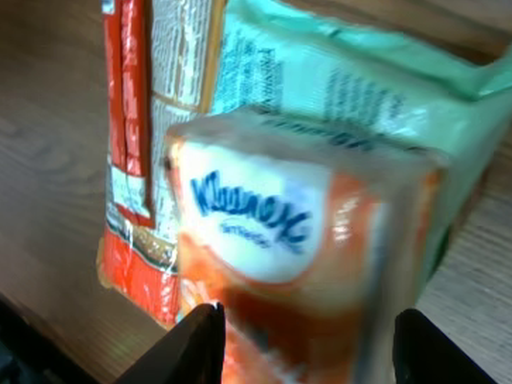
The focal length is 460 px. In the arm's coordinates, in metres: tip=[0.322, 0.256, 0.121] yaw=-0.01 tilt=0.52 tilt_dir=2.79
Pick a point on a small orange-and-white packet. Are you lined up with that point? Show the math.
Small orange-and-white packet: pixel (330, 291)
Spot straight below the gripper: (308, 330)
Gap right in the picture ≈ 0.008 m
Gap up in the picture ≈ 0.013 m
Picture right, in the arm's axes = (cos(yaw), sin(yaw)) = (cos(-0.01), sin(-0.01)) = (1.000, -0.010)
Picture up, in the arm's axes = (-sin(yaw), cos(yaw)) = (0.010, 1.000)
Move = gap right × picture right + gap up × picture up = 0.008 × (1.000, -0.010) + 0.013 × (0.010, 1.000) = (0.008, 0.013) m
New position = tip + move = (0.322, 0.256) + (0.008, 0.013) = (0.330, 0.269) m
Distance to move = √(0.008² + 0.013²) = 0.015 m
Lined up (within 0.02 m)? 0.015 < 0.02, so yes
